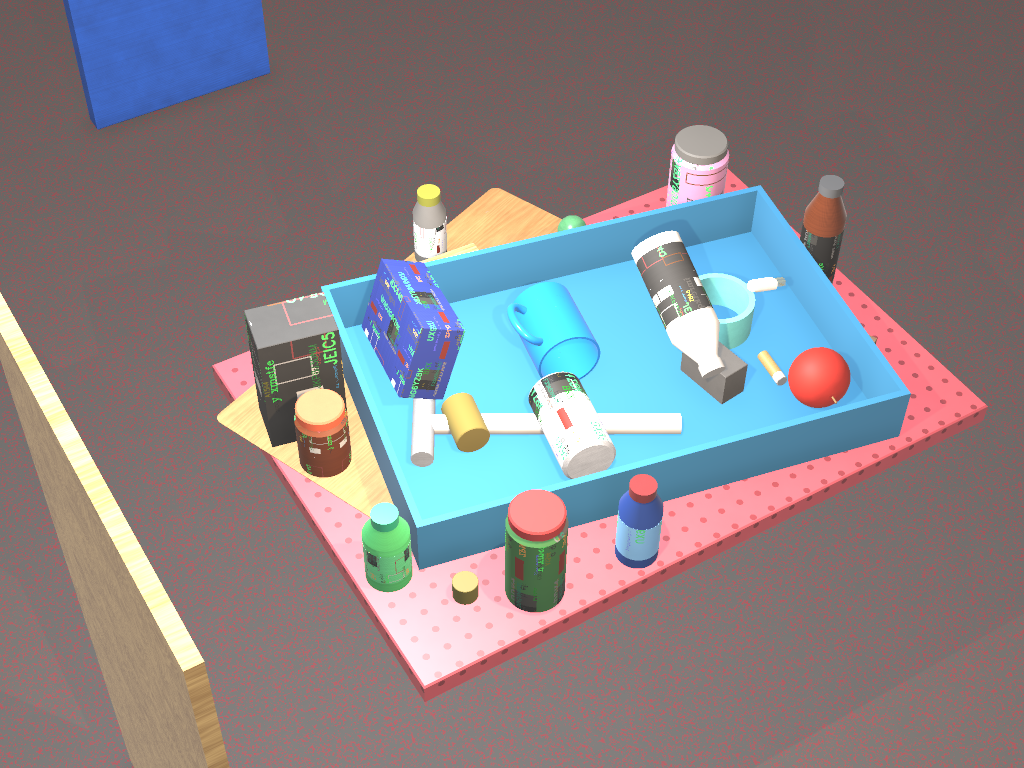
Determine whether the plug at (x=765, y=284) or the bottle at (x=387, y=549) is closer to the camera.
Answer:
the bottle
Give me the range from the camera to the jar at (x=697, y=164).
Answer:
approximately 2.04 meters
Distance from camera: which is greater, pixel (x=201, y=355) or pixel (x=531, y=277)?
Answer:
pixel (x=201, y=355)
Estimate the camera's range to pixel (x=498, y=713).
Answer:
approximately 2.50 meters
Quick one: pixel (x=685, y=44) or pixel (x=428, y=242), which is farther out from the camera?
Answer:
pixel (x=685, y=44)
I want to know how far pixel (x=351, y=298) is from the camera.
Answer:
approximately 1.97 meters
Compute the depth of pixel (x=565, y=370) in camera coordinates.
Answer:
approximately 1.95 meters
